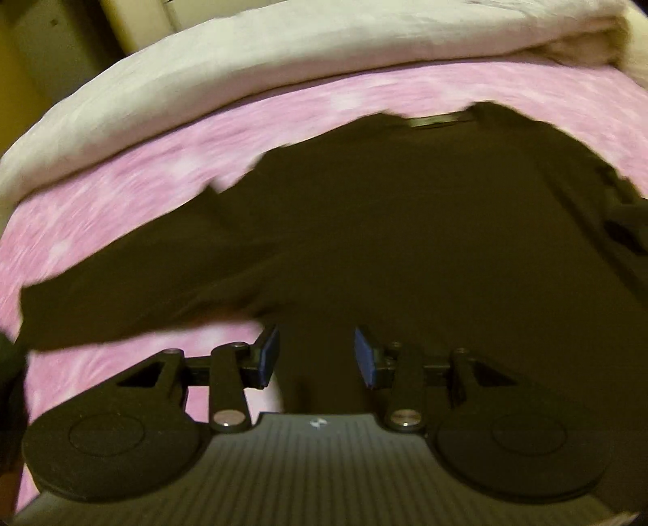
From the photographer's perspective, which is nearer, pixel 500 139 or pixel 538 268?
pixel 538 268

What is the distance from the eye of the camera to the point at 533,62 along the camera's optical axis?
46.6cm

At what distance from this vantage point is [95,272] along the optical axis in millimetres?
340

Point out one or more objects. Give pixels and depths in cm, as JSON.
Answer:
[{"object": "pale quilt", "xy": [284, 61], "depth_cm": 43.2}, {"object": "pink flowered sheet", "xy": [122, 194], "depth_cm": 43.3}]

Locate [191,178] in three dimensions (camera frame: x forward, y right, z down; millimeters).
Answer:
(404, -192, -132)

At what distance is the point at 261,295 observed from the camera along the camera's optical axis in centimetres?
27.8

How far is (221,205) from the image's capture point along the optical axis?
1.158 ft

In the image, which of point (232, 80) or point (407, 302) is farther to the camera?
point (232, 80)

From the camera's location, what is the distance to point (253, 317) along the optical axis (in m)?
0.274

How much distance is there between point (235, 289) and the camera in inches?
11.19

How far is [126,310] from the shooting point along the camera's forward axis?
0.975ft

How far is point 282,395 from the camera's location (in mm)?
229

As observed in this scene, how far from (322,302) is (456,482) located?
0.730 feet

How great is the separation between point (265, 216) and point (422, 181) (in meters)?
0.179

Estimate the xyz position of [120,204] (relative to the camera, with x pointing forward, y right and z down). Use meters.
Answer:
(0.421, -0.339, -0.108)

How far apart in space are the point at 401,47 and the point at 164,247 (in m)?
0.514

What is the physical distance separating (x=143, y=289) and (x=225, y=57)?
1.396 feet
